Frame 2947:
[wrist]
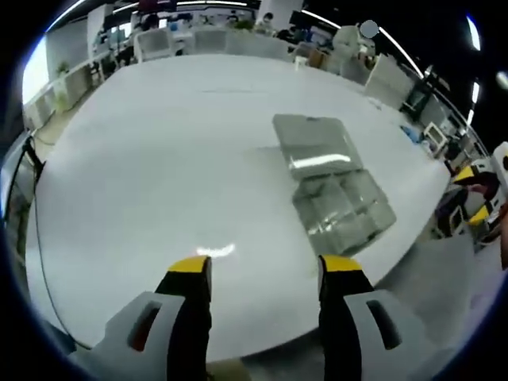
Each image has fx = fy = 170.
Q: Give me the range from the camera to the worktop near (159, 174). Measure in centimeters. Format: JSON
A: {"estimate_cm": 23.5}
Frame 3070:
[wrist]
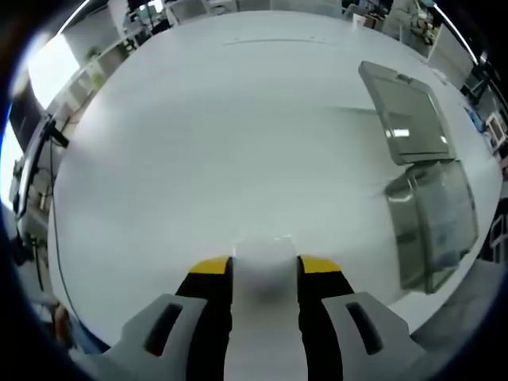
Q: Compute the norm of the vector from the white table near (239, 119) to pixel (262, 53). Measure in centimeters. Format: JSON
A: {"estimate_cm": 19.5}
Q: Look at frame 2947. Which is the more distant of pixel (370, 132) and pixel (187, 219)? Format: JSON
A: {"estimate": "pixel (370, 132)"}
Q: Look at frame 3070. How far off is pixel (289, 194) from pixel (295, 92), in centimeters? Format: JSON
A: {"estimate_cm": 14.4}
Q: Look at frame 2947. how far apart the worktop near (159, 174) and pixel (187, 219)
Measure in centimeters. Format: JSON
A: {"estimate_cm": 9.4}
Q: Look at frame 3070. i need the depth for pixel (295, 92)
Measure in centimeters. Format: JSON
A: {"estimate_cm": 19.9}
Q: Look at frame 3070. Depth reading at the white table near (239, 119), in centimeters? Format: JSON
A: {"estimate_cm": 18.1}
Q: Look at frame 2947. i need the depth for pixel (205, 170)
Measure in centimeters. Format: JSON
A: {"estimate_cm": 25.9}
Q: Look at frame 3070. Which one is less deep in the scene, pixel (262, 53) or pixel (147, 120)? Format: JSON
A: {"estimate": "pixel (147, 120)"}
